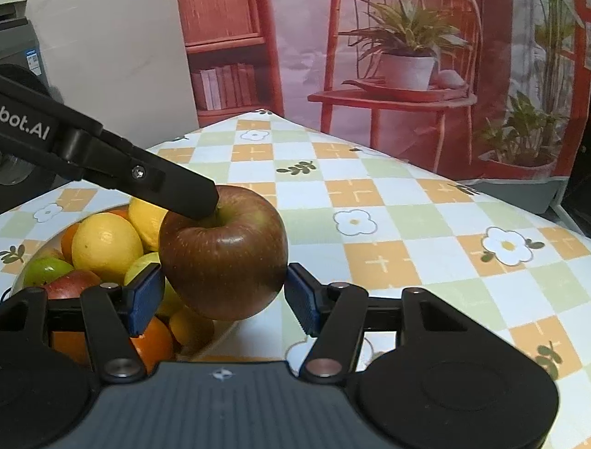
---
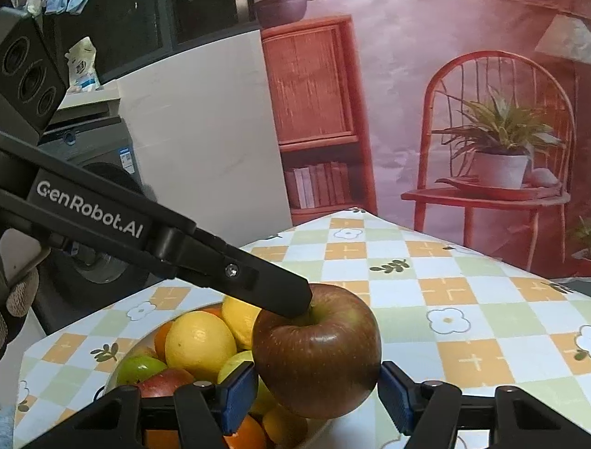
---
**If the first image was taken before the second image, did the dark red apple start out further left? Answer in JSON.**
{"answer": "yes"}

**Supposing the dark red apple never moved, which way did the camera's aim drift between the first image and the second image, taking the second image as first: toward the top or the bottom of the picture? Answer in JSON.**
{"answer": "the bottom"}

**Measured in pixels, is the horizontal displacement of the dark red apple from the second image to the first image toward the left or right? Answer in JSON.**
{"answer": "left"}

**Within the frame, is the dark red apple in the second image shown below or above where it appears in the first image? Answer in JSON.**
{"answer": "below"}

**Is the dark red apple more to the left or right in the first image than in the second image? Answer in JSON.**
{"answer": "left"}

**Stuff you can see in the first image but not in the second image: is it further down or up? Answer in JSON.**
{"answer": "down"}

